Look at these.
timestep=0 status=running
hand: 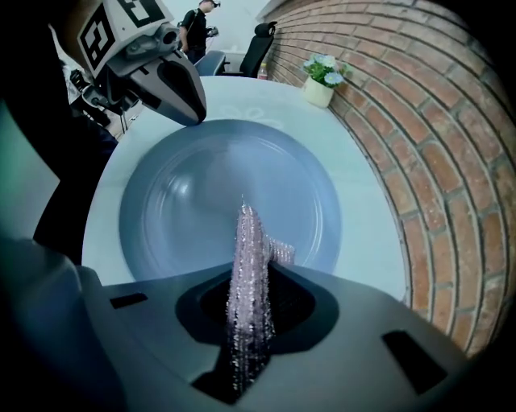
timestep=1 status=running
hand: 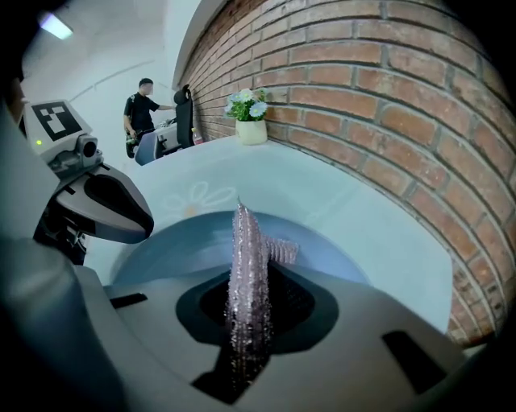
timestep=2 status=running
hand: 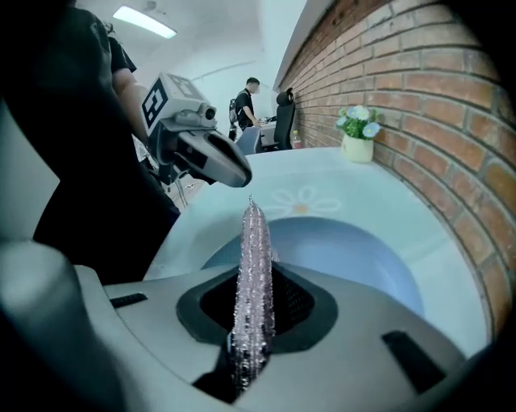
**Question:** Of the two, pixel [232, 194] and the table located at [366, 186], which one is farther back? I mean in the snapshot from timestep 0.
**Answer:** table located at [366, 186]

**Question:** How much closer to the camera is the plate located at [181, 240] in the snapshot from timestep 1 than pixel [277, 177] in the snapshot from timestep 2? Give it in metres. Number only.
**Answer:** 0.197

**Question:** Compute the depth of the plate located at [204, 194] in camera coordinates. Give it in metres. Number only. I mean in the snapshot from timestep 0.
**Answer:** 0.140

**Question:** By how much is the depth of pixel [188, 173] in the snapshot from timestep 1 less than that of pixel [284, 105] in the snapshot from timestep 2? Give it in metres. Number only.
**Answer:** 0.823

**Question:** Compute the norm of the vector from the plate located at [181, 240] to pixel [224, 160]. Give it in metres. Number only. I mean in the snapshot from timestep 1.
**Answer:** 0.242

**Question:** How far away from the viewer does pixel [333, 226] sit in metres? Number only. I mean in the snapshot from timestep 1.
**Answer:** 0.151

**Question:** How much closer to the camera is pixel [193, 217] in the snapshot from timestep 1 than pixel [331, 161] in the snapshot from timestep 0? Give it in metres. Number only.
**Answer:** 0.092

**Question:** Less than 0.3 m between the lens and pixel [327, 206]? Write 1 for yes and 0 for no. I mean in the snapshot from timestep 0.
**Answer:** 1

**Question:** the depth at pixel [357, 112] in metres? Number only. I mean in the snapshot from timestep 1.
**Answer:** 0.175

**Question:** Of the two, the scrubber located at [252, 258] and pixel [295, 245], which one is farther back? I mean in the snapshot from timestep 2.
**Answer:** pixel [295, 245]

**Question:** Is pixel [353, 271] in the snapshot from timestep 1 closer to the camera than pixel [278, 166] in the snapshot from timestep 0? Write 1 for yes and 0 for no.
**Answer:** 1

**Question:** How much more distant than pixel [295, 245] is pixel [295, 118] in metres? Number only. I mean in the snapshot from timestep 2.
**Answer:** 1.124

